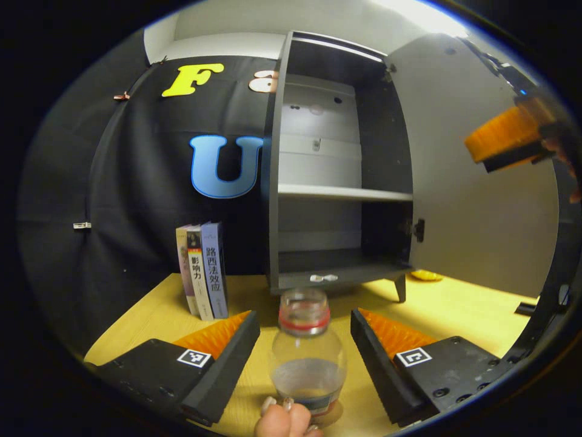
the grey cabinet near (335, 176) distance from lens: 65.9 centimetres.
camera depth of point (275, 303): 51.8 centimetres.
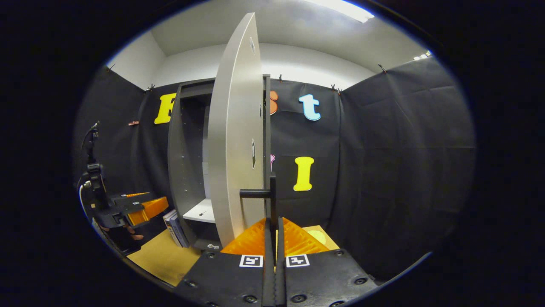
point (197, 108) distance from lens: 61.3 centimetres.
camera depth of point (324, 215): 111.0 centimetres.
